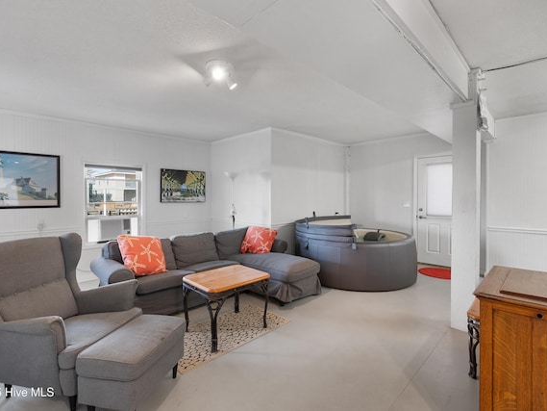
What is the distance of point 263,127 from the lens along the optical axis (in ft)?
16.1

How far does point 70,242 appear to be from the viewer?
2.33 meters

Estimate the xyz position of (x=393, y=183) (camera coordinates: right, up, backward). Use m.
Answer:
(2.48, 0.46, -5.77)

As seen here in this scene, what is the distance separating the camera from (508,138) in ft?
13.8

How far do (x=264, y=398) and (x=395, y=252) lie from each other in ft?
9.30

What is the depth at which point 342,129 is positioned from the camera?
500 centimetres

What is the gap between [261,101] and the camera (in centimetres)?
356

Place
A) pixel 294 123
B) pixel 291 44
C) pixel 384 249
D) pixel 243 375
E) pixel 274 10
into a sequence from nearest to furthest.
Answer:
pixel 274 10 < pixel 291 44 < pixel 243 375 < pixel 384 249 < pixel 294 123

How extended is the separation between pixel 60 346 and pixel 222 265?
7.03 feet

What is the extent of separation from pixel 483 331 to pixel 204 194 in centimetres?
550

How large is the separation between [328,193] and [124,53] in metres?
4.55

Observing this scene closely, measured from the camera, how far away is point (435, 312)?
3.22 meters

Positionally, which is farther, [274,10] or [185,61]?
[185,61]

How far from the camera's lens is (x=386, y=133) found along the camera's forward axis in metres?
5.33

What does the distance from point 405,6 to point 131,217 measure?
5.16 meters

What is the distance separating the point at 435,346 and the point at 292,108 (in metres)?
3.14

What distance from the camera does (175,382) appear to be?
80.1 inches

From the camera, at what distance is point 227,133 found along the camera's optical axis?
5333 mm

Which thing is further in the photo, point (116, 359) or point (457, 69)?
point (457, 69)

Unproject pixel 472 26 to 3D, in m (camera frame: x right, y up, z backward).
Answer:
(1.41, 1.27, -1.99)

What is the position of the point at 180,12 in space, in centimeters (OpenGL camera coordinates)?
(-61, 126, -183)

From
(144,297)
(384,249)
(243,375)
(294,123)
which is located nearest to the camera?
(243,375)

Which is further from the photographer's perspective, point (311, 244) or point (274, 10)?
point (311, 244)
